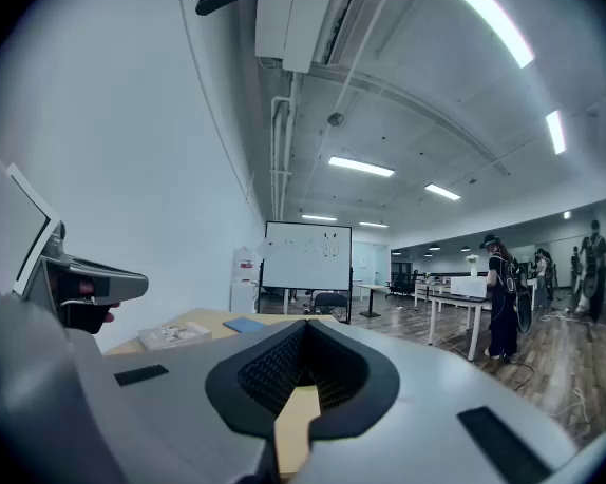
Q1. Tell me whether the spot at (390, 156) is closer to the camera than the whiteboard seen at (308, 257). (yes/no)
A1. No.

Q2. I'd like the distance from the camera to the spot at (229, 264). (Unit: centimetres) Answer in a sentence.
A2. The spot at (229, 264) appears at a camera distance of 187.2 centimetres.

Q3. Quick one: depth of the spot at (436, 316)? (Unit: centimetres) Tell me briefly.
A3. The spot at (436, 316) is at a depth of 283.3 centimetres.

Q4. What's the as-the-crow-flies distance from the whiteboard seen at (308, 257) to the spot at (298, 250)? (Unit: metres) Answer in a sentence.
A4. A string stretched from the whiteboard seen at (308, 257) to the spot at (298, 250) would measure 0.171 metres.

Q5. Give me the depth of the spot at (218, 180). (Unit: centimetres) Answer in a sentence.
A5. The spot at (218, 180) appears at a camera distance of 128.9 centimetres.

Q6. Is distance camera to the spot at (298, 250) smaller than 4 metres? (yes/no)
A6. Yes.

